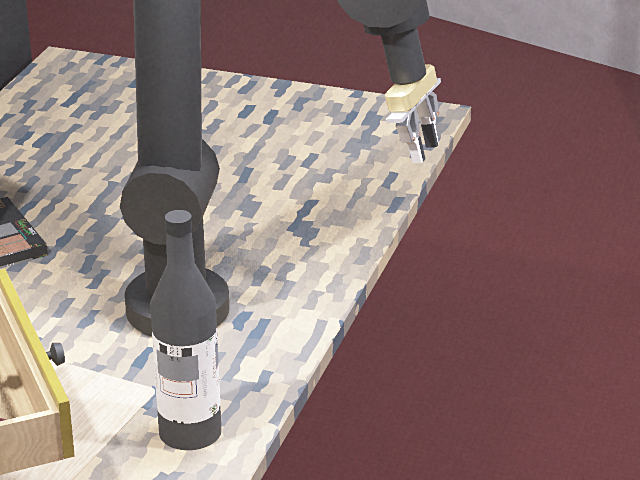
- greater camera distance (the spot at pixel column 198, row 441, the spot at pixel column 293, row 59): the spot at pixel column 293, row 59
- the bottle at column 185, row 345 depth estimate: 2.1 meters
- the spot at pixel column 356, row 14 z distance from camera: 2.2 meters
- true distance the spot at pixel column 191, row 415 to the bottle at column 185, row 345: 0.1 meters
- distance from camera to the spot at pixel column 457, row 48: 5.3 meters
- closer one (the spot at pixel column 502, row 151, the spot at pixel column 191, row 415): the spot at pixel column 191, row 415
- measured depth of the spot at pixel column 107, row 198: 2.7 meters
